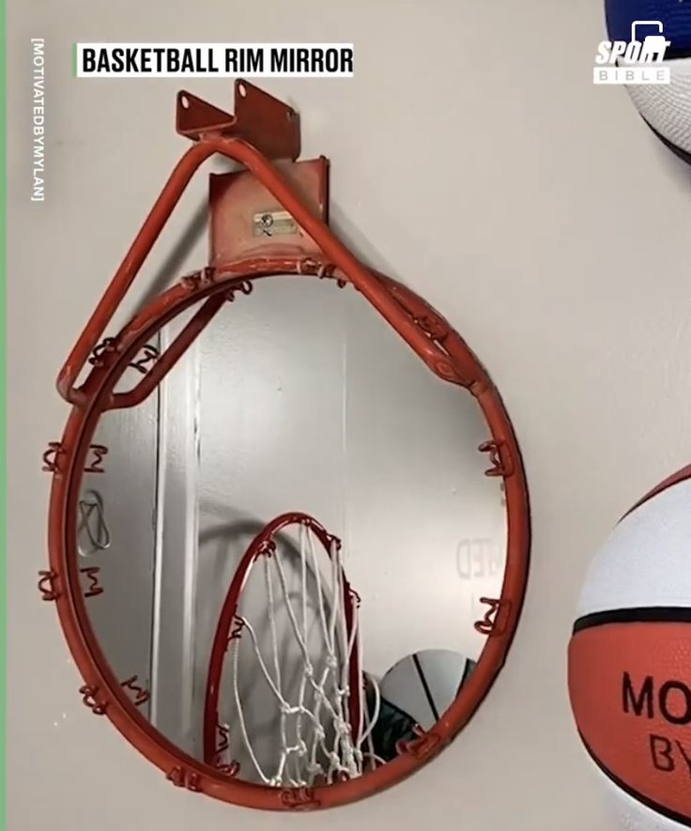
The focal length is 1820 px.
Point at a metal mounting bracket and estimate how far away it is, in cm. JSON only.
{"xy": [245, 121], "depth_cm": 161.4}
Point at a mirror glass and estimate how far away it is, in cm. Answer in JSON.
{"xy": [305, 592], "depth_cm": 160.2}
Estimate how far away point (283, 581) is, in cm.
161.3
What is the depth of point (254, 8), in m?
1.699
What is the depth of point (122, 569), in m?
1.672
